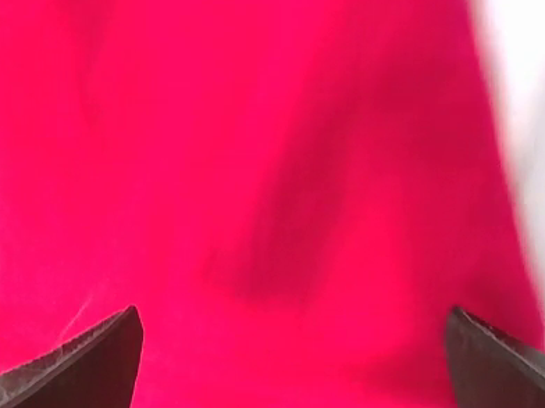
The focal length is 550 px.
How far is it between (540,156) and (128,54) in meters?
0.117

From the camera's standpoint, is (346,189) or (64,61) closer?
(346,189)

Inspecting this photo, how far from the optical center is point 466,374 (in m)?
0.129

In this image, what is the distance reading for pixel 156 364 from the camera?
0.181 m

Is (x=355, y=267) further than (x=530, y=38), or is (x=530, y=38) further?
(x=355, y=267)

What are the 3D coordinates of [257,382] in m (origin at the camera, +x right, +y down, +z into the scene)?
(-0.005, 0.057, 0.170)

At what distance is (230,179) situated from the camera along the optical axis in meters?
0.157

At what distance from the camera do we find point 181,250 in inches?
6.56

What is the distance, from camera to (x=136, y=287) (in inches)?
6.91

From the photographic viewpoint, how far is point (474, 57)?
0.134 meters

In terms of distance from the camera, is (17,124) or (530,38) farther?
(17,124)

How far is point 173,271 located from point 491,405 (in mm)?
99

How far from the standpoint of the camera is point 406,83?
139mm

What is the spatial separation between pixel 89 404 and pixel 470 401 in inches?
3.44

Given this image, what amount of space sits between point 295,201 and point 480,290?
0.056m

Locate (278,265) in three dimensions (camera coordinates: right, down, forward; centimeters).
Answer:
(0.2, 1.8, 15.7)

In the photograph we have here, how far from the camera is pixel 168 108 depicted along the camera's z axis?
16.2 centimetres

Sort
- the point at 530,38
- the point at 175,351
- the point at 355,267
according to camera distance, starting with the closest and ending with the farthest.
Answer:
1. the point at 530,38
2. the point at 355,267
3. the point at 175,351

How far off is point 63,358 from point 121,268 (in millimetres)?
69

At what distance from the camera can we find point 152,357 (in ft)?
0.591

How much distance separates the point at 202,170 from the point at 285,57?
40mm

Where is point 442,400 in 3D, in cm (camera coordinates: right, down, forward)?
(5.0, 5.8, 15.3)

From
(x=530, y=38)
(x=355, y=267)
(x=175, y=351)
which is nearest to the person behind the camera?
(x=530, y=38)
